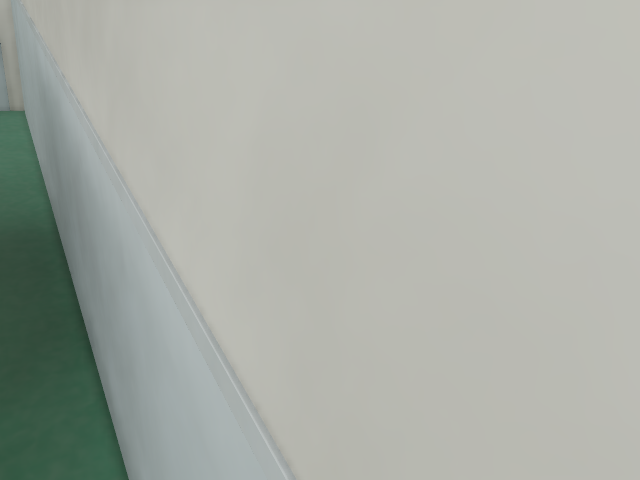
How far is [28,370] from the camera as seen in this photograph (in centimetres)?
157.7

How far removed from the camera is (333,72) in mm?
292

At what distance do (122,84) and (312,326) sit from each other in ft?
2.042

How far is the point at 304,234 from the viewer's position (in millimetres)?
347

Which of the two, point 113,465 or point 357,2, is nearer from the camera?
point 357,2

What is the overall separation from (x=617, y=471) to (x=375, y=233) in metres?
0.158

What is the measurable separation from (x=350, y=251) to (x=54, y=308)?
190.6 cm

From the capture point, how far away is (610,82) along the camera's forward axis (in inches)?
6.36

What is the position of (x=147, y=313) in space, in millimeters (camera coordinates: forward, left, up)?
(822, 304, -130)

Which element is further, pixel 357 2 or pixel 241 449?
pixel 241 449

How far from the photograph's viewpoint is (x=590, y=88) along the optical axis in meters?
0.167

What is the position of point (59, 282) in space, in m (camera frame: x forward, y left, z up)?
(1.993, 1.114, -0.182)

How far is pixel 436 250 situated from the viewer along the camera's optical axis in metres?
0.239

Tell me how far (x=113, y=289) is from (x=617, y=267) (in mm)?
1118

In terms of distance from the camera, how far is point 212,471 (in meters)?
0.612

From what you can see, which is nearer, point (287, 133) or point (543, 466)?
point (543, 466)

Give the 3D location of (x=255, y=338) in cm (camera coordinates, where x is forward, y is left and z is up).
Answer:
(44.9, 6.2, -9.5)

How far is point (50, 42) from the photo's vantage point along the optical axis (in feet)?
5.191

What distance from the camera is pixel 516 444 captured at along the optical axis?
214 mm

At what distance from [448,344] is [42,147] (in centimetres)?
280.3

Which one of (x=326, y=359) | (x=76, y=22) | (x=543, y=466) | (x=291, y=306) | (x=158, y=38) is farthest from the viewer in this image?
(x=76, y=22)

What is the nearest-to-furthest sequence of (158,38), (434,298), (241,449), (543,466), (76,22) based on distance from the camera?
(543,466)
(434,298)
(241,449)
(158,38)
(76,22)

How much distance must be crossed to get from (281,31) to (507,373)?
271mm
